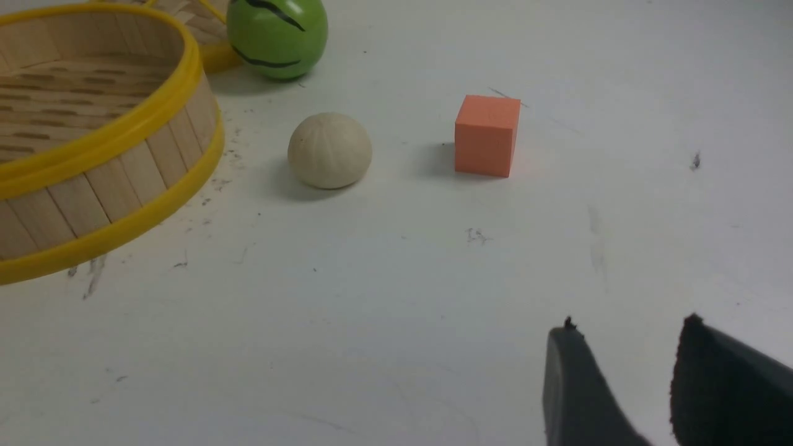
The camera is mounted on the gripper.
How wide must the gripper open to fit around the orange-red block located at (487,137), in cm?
About 3.6 centimeters
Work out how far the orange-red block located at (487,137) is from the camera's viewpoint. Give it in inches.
About 13.0 inches
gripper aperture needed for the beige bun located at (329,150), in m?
About 0.051 meters
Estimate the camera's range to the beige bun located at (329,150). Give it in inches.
About 12.8 inches
